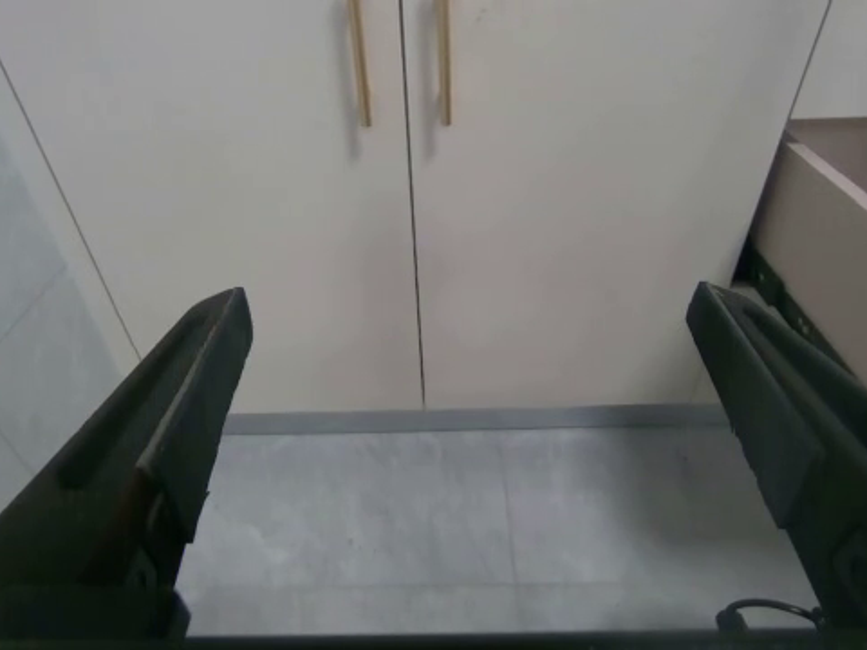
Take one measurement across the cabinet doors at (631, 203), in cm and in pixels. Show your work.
Actual span ≈ 40.5 cm
Edges: (414, 203), (755, 203)
Span in pixels = 755 - 414 = 341 px
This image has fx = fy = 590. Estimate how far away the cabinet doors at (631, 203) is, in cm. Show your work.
Depth = focal length · actual span / span in pixels = 590 · 40.5 / 341 = 70.1 cm
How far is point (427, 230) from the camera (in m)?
0.720
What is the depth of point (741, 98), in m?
0.605
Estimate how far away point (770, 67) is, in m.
0.584
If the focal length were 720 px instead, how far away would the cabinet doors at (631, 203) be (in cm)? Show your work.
Depth = focal length · actual span / span in pixels = 720 · 40.5 / 341 = 85.5 cm
